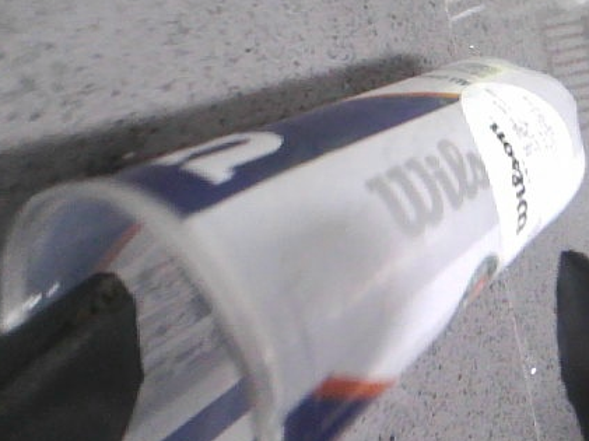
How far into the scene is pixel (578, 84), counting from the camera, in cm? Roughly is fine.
~44 cm
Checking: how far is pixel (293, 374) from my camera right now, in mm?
~121 mm
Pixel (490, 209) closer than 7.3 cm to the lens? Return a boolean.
False
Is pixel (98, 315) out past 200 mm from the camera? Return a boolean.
False
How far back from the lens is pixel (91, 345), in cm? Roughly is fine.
~9 cm
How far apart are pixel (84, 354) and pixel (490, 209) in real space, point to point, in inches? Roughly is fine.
~5 in
